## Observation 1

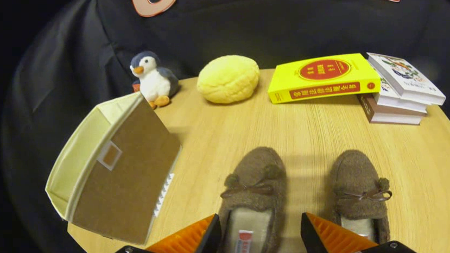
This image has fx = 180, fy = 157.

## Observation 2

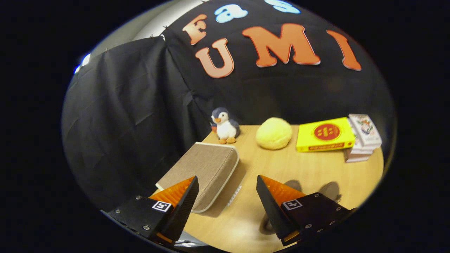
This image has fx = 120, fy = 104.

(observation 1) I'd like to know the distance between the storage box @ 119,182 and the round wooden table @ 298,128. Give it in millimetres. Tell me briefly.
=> Straight line: 359 millimetres.
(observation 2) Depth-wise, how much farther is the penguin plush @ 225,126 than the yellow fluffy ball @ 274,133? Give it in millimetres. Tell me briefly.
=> 177 millimetres.
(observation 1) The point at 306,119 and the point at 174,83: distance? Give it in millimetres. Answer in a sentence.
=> The distance is about 467 millimetres.
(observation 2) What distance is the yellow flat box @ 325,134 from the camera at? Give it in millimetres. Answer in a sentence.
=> It's roughly 372 millimetres from the lens.
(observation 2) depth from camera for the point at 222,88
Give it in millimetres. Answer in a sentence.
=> It's roughly 829 millimetres from the lens.
